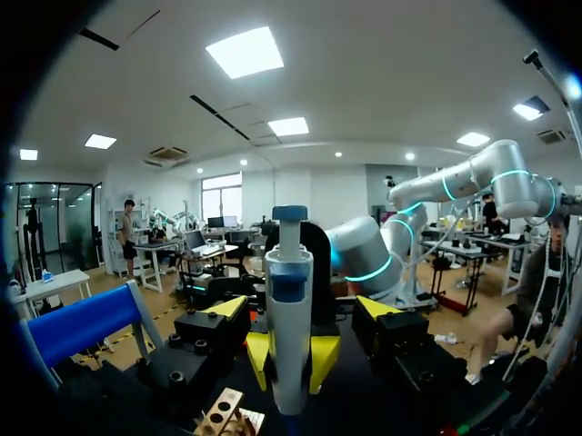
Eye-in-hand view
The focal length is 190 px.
Prompt: The surface at (374, 283) from the surface at (265, 209), distance? Report lengths in meters. Roughly is fine. Digits only.
Response: 5.3

Prompt: Of the surface at (456, 244) and the surface at (374, 283), which sits deeper in the scene?
Response: surface at (456, 244)

Prompt: How much distance separates the camera from the surface at (160, 203)? Report lengths in meters. Roughly is fine. Digits only.
Response: 4.3

